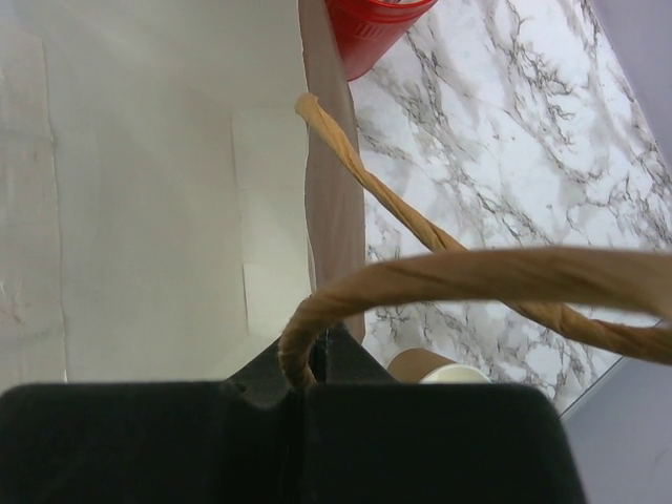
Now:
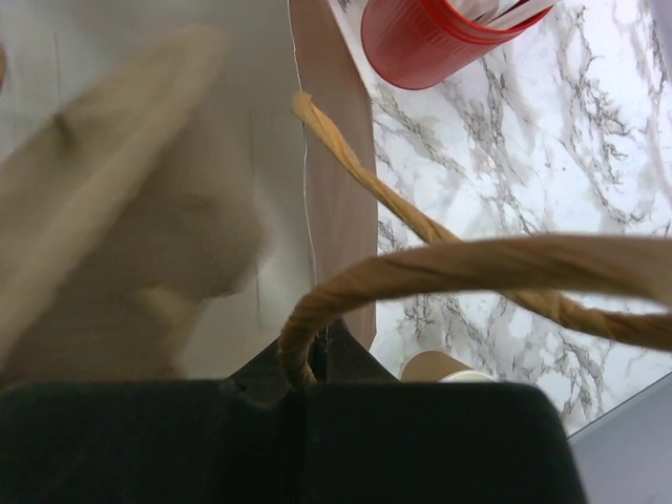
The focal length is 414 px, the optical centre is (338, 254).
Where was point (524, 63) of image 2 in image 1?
[453, 37]
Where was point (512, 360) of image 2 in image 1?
[496, 342]
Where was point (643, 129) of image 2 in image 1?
[585, 85]
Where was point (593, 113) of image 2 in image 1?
[533, 77]
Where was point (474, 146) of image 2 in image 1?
[417, 130]
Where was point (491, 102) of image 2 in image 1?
[427, 82]
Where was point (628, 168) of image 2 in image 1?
[577, 127]
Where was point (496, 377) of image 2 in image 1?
[484, 365]
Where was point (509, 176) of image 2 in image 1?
[459, 155]
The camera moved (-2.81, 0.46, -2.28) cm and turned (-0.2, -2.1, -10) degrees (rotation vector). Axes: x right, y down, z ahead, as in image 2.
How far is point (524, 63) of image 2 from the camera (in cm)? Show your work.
In image 1: (453, 37)
Lens distortion: small
Corrected for the turn = (453, 37) rotated by (0.2, 2.1, 10) degrees = (506, 57)
Parallax in x = 506 - 524 = -18 px
Pixels from centre = 506 - 338 = 168 px
Depth = (focal length * move right - pixels from centre * move ahead) / parallax = (414 * (-2.81) - 168 * (-2.28)) / (-18) = (-1163.34 - (-383.04)) / (-18) = -780.3 / (-18) = 43.3 cm
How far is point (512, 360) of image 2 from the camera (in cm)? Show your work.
In image 1: (496, 342)
Lens distortion: small
Corrected for the turn = (496, 342) rotated by (0.2, 2.1, 10) degrees = (495, 369)
Parallax in x = 495 - 512 = -17 px
Pixels from centre = 495 - 338 = 157 px
Depth = (focal length * move right - pixels from centre * move ahead) / parallax = (414 * (-2.81) - 157 * (-2.28)) / (-17) = (-1163.34 - (-357.96)) / (-17) = -805.38 / (-17) = 47.4 cm
